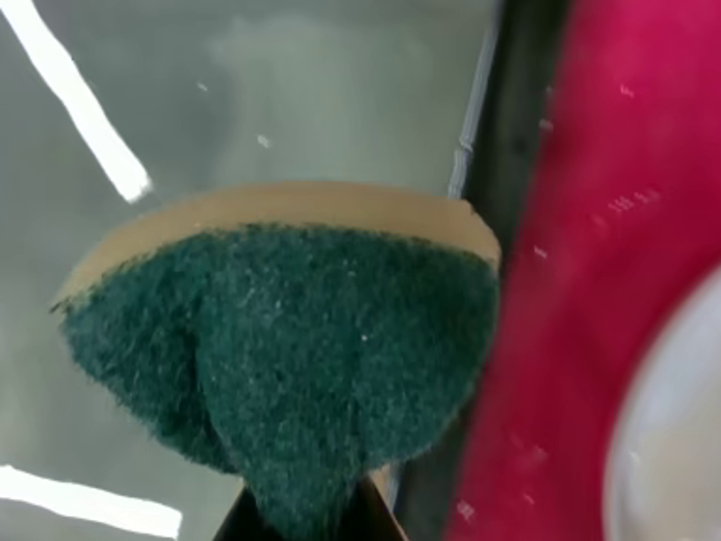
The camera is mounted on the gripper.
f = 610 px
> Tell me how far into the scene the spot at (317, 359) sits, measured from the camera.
From where the picture was taken, the spot at (317, 359) is about 0.075 m away.
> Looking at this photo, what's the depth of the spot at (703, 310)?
The picture puts the spot at (703, 310) at a depth of 0.202 m.
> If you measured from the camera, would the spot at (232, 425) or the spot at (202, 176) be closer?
Comparing the spot at (232, 425) with the spot at (202, 176), the nearer to the camera is the spot at (232, 425).
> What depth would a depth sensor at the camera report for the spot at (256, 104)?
The distance from the camera to the spot at (256, 104) is 0.185 m.
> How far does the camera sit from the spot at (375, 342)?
From where the picture was taken, the spot at (375, 342) is about 0.076 m away.
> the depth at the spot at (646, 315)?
From the viewpoint of this photo, the spot at (646, 315) is 0.202 m away.
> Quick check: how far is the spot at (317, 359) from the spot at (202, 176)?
Taking depth into account, the spot at (317, 359) and the spot at (202, 176) are 0.128 m apart.
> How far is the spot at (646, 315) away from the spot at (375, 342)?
In the real scene, the spot at (646, 315) and the spot at (375, 342) are separated by 0.155 m, point to point.
